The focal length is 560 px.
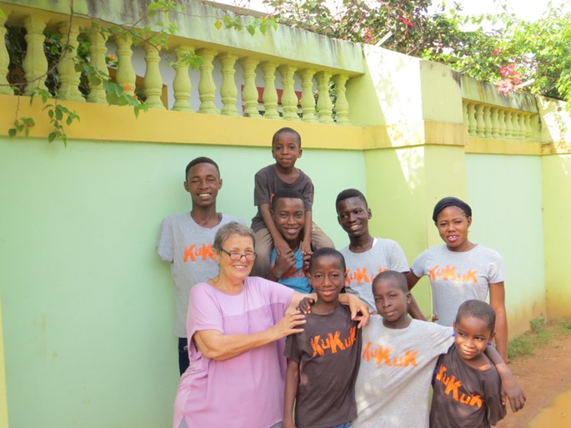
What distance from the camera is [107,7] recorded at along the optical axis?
3.09 meters

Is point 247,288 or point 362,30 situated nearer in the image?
point 247,288

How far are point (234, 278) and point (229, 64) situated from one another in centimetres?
191

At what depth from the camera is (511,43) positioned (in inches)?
267

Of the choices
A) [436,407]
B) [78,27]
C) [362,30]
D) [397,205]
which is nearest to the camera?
[436,407]

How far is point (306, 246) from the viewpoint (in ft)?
10.3

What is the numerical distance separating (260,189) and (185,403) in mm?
1363

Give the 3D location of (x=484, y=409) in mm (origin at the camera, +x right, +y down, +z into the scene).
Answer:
(844, 827, 2357)

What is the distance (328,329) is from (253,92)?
211cm

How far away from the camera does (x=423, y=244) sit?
455 cm

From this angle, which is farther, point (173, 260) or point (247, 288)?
point (173, 260)

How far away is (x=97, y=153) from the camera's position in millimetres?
3068

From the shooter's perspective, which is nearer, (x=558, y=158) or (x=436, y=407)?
(x=436, y=407)

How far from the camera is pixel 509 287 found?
6387mm

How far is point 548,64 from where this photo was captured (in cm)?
700

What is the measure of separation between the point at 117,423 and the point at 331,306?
145 centimetres

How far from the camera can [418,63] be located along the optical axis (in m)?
4.52

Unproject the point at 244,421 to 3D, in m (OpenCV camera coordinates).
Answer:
(-0.18, 0.91, 2.43)

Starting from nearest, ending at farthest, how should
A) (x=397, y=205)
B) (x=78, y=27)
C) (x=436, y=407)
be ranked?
(x=436, y=407) → (x=78, y=27) → (x=397, y=205)

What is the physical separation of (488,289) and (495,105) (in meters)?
3.95

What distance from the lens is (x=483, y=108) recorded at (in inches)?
247

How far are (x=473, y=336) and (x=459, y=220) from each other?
843 mm

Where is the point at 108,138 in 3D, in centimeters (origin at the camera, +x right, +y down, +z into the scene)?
(-98, -42, 309)
